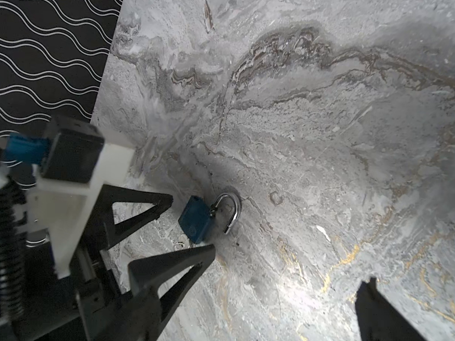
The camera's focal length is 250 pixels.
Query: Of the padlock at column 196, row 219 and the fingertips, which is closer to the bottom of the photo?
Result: The fingertips
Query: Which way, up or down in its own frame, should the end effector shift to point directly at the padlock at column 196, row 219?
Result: Down
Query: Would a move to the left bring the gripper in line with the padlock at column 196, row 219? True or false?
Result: True
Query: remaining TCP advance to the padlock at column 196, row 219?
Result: 151 millimeters
